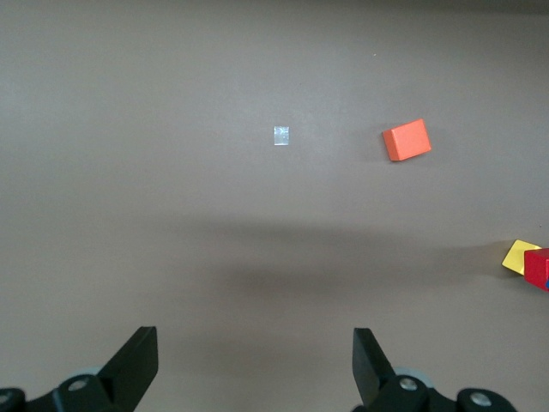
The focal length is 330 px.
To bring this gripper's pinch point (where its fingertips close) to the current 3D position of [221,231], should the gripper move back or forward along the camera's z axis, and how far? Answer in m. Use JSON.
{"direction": "forward", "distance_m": 0.408}

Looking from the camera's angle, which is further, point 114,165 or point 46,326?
point 46,326

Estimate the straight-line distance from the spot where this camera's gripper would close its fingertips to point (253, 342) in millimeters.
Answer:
469

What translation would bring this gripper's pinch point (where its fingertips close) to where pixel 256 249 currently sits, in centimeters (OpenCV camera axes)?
(-2.5, 0.6, 41.0)

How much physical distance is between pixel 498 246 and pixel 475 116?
0.22 metres

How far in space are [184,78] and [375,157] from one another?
33.8 centimetres

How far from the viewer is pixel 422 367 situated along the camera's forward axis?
1.945 ft

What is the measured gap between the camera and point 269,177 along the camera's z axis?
55.6 centimetres

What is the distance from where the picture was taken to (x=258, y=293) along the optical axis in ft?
1.92

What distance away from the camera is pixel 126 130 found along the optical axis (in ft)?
1.82

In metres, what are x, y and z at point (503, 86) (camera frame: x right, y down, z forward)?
(0.359, -0.196, 0.523)

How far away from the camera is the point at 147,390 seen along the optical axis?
619mm

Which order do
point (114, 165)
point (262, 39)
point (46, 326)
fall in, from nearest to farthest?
point (262, 39), point (114, 165), point (46, 326)

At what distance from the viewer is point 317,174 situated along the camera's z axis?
1.813ft

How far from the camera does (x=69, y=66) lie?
54.2 centimetres

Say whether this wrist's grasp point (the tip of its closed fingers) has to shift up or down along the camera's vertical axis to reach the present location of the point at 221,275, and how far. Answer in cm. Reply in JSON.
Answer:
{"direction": "down", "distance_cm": 5.4}

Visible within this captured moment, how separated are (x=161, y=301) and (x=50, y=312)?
0.21m

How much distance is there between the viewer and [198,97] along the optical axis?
1.779ft

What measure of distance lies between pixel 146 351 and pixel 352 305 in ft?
1.62

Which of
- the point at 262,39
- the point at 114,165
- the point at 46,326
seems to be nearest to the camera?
the point at 262,39

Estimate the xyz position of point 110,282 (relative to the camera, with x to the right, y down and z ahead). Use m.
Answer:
(-0.299, 0.131, 0.592)

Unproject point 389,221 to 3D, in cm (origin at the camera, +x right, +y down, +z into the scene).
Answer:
(19.0, 1.9, 55.9)

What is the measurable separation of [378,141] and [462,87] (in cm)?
15.5

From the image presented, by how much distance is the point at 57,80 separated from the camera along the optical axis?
54.6cm

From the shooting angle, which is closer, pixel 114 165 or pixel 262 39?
pixel 262 39

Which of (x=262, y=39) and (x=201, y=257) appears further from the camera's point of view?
(x=201, y=257)

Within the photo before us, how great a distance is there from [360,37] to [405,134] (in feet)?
0.57
